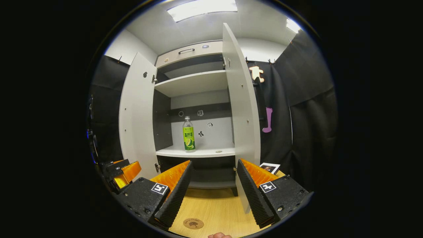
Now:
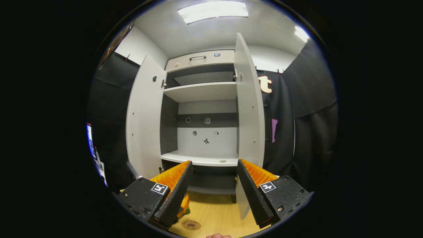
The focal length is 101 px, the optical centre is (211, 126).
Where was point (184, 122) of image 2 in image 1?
[177, 116]
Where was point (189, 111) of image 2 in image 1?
[181, 105]
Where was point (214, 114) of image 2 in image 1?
[207, 105]
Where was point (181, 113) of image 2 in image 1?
[174, 108]
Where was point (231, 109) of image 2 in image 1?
[223, 99]
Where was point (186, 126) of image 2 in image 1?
[179, 120]
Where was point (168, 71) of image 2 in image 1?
[158, 66]
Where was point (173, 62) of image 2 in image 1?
[162, 58]
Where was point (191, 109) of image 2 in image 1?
[183, 103]
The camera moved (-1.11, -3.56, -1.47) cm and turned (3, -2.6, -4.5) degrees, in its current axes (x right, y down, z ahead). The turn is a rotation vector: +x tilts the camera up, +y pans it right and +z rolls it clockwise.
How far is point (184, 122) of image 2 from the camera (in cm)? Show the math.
Same point in image 1: (177, 116)
Lens distortion: small
Without the rotation = (177, 116) rotated by (-3, 2.6, 4.5) degrees = (183, 119)
Disparity in y = 119 - 122 = -3 px, too small to triangulate
Depth by eye ~ 87.1 cm
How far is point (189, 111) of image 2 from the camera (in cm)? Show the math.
Same point in image 1: (181, 105)
Lens distortion: too large to triangulate
Depth by eye ~ 86.5 cm
